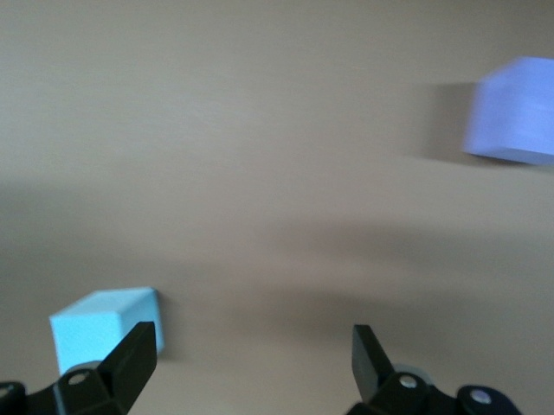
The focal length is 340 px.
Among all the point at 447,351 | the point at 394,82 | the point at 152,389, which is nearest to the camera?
the point at 394,82

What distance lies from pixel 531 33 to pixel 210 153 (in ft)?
0.928

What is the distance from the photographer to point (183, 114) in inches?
11.96

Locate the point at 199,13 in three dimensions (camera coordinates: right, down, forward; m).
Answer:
(-0.070, -0.172, 0.293)

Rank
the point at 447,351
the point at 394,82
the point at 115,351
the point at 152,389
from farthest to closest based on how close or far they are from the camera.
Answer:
the point at 152,389 > the point at 447,351 > the point at 394,82 > the point at 115,351

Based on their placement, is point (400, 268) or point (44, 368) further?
point (44, 368)

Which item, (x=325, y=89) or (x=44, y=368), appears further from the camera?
(x=44, y=368)

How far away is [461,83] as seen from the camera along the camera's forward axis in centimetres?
27.7

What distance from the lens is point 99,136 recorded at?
0.314 metres

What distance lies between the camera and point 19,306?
342 millimetres

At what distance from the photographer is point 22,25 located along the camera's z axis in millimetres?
309

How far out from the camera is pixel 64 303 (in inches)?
13.28

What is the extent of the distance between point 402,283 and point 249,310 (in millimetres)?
143

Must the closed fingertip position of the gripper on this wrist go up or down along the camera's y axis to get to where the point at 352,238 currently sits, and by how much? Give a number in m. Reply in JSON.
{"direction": "up", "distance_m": 0.033}

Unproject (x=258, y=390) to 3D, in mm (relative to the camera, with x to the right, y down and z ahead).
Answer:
(-20, 179, 327)

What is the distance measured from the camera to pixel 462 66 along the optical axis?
27.5 centimetres

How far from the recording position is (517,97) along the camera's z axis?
0.219 metres

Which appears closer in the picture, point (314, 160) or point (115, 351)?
point (115, 351)

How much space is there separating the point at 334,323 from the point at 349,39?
25.4 centimetres

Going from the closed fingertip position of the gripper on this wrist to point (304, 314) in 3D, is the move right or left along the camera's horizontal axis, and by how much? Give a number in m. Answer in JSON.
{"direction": "right", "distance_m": 0.034}

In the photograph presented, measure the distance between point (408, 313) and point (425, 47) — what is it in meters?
0.232

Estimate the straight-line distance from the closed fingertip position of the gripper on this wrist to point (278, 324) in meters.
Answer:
0.162

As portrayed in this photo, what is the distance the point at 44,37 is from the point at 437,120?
0.363 m

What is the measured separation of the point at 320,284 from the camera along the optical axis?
309 mm

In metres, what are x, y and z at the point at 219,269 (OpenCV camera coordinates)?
(-0.057, 0.057, 0.317)

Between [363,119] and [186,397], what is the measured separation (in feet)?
1.046

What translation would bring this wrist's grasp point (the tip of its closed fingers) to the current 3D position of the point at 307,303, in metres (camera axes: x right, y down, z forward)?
(0.037, 0.029, 0.149)
